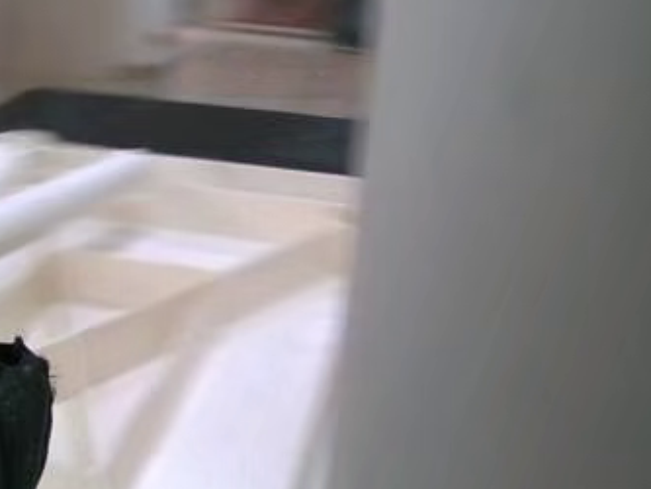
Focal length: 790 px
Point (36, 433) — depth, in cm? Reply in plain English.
Along the camera's viewing axis, point (36, 433) is 9.3 cm out.
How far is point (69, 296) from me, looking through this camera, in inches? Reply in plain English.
Along the camera's viewing axis, point (69, 296) is 16.1 in out.
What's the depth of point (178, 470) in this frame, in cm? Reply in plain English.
The camera sees point (178, 470) at a depth of 30.0 cm.
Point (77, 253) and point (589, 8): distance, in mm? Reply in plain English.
Point (77, 253) and point (589, 8) are 419 mm apart.
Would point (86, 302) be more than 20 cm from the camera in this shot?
yes
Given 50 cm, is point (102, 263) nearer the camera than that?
yes
